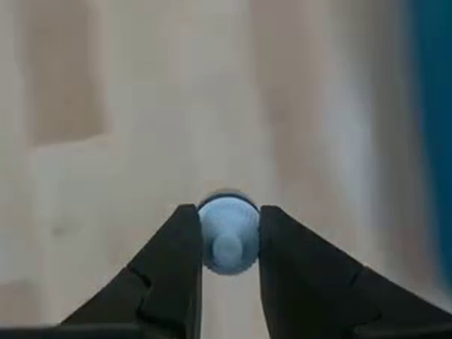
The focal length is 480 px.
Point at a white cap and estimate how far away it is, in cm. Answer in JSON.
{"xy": [228, 211], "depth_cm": 10.6}
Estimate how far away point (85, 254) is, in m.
0.270
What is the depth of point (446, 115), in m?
0.247
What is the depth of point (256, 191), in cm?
25.9
